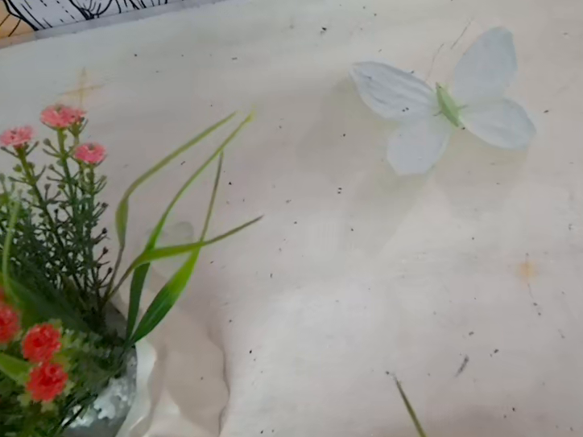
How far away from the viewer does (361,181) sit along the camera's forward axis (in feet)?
1.054

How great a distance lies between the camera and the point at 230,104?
36.3 centimetres

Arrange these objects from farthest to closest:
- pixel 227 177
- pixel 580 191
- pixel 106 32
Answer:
pixel 106 32
pixel 227 177
pixel 580 191

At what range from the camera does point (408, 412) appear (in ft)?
0.889

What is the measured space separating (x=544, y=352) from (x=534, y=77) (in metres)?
0.152

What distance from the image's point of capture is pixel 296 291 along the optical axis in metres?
0.308

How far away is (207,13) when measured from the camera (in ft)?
1.274

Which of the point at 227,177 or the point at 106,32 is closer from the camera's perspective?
the point at 227,177

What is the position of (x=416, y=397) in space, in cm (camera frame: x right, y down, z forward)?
(6.5, 8.4, 27.3)

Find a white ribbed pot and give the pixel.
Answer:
(175,395)

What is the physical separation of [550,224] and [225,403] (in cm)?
19.6

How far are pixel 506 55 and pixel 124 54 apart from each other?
0.262 m

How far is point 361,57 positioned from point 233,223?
0.426 ft

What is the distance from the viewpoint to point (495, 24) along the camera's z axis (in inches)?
12.82

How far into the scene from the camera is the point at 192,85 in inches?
14.70

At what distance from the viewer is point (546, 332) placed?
0.265 meters

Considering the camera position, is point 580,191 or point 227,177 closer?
point 580,191

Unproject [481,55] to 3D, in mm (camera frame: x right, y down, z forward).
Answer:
(120, -96, 324)
